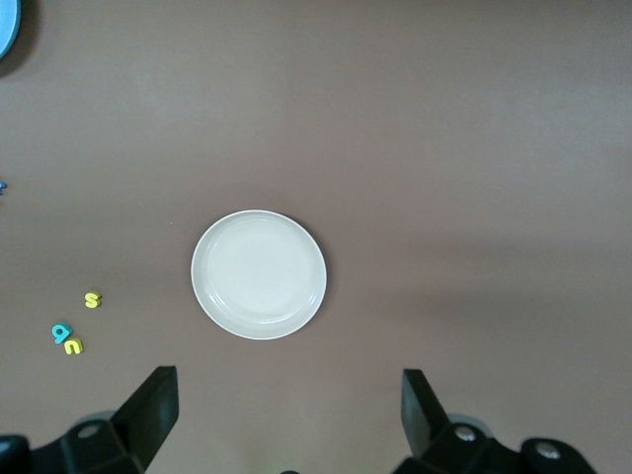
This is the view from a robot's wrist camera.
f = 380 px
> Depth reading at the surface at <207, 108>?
53.3 centimetres.
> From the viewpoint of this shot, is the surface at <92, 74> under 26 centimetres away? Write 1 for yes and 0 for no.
0
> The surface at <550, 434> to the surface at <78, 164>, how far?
85.6 centimetres.
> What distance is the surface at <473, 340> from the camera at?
59.4 centimetres.
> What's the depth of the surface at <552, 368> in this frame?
59.9 centimetres.
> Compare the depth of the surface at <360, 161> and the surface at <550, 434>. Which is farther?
The surface at <550, 434>.
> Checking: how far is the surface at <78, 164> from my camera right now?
55.8 centimetres.
